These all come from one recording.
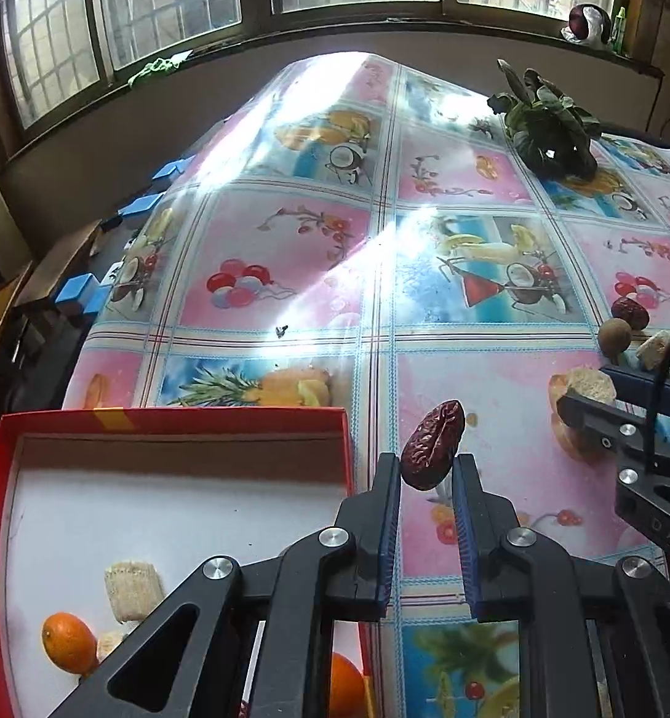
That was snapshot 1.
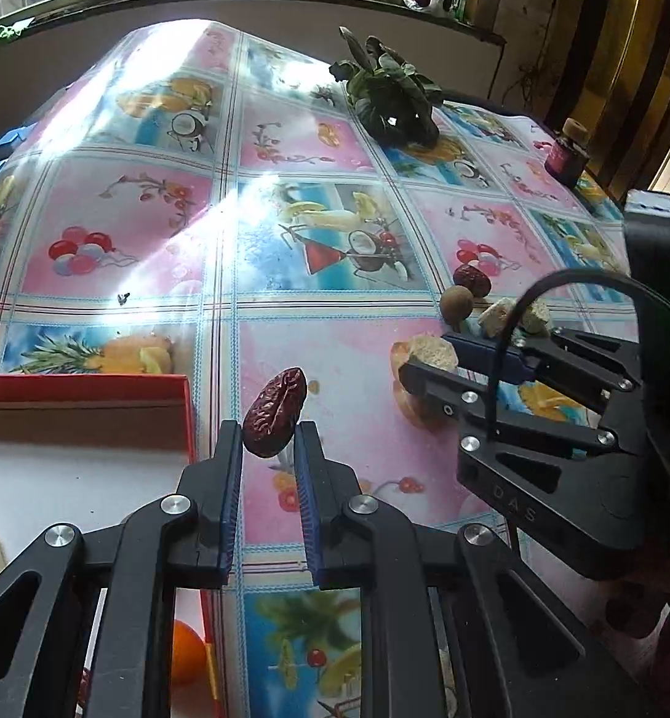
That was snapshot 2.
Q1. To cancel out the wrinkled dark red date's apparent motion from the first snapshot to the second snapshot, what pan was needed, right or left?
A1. left

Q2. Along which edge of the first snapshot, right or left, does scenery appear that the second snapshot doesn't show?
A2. left

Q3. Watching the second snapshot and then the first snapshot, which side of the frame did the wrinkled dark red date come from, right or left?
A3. left

